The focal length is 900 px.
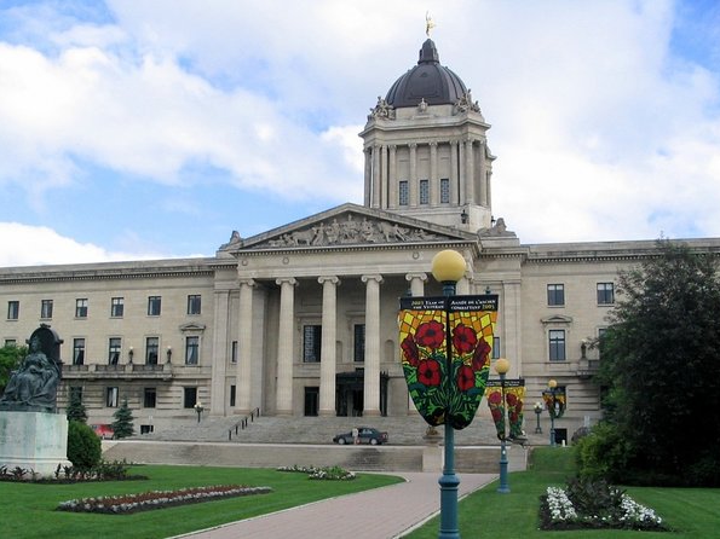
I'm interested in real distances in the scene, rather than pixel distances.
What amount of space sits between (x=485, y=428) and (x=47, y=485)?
35688 millimetres

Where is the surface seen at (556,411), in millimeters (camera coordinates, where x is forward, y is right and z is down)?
(44457, 9660, 7009)

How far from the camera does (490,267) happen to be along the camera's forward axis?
6800 cm

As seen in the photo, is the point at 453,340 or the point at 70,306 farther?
the point at 70,306

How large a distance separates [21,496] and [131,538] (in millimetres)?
8217

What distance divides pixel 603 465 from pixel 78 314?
5441 cm

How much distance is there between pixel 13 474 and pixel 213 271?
45493 millimetres

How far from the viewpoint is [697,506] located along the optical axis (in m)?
23.6

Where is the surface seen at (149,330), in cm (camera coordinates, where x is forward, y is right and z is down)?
(7508, -1767, 513)

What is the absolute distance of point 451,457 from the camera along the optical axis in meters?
12.9

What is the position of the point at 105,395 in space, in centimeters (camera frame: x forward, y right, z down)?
(7433, -2113, 1051)

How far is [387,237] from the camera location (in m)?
64.2

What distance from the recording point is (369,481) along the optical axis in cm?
3492

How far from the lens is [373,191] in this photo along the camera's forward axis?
79908 mm

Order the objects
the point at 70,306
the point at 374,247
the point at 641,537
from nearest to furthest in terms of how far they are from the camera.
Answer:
the point at 641,537
the point at 374,247
the point at 70,306

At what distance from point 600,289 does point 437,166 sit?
62.7ft

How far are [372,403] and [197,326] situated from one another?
1848 centimetres

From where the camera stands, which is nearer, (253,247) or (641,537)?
(641,537)

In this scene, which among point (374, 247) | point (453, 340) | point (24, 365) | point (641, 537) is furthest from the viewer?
point (374, 247)

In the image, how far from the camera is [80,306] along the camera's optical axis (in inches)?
3055

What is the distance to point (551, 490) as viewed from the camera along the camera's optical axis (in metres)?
26.0

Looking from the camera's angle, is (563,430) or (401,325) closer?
(401,325)

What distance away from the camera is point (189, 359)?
2887 inches
